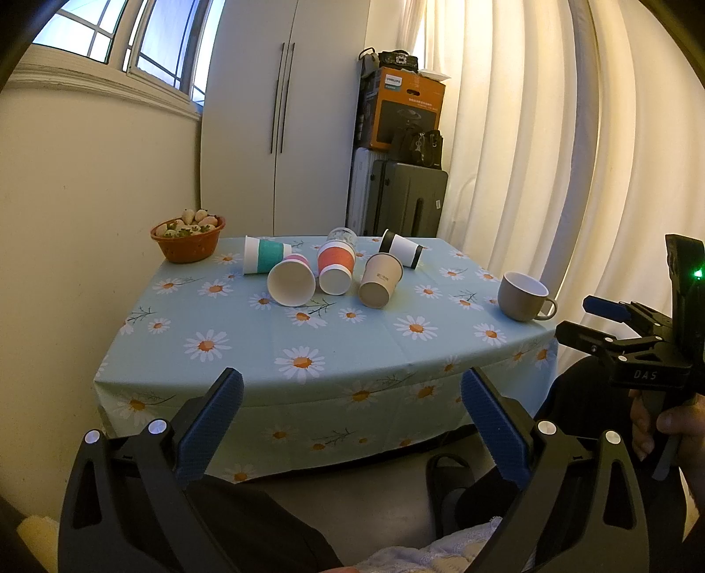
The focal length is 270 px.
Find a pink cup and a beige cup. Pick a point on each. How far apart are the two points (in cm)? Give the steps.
Pink cup: pixel (292, 282), depth ≈ 41.0 cm
Beige cup: pixel (380, 280), depth ≈ 42.5 cm
Difference in the image plane ≈ 13.6 cm
Depth difference = 42.5 − 41.0 = 1.5 cm
Total distance = √(difference in the image plane² + depth difference²) = √(13.6² + 1.5²) = 13.7 cm
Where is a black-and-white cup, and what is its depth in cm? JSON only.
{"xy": [402, 249], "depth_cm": 58.2}
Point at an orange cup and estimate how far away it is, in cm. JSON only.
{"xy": [336, 267], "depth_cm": 44.3}
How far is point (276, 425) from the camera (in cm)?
31.7
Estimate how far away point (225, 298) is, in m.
0.42
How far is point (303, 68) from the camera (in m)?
1.25
